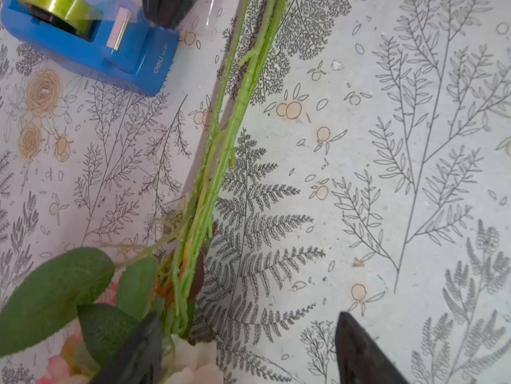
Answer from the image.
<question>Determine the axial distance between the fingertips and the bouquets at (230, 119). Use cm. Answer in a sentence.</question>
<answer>In the gripper's forward direction, the gap from the tips to the bouquets at (230, 119) measures 10.1cm.</answer>
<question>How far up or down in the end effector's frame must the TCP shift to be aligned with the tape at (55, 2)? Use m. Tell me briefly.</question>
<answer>Shift 0.093m up.</answer>
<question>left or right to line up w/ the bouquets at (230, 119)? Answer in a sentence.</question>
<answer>In this image, the bouquets at (230, 119) sits on the gripper's left.</answer>
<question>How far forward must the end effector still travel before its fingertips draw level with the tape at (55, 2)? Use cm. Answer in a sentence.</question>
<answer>Ignoring sideways offset, the tape at (55, 2) is ahead of the fingertips along the approach axis by 13.7cm.</answer>
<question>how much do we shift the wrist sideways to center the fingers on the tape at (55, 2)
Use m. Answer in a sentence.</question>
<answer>Relative to the jaws, the side-to-side position of the tape at (55, 2) is 0.123m left.</answer>
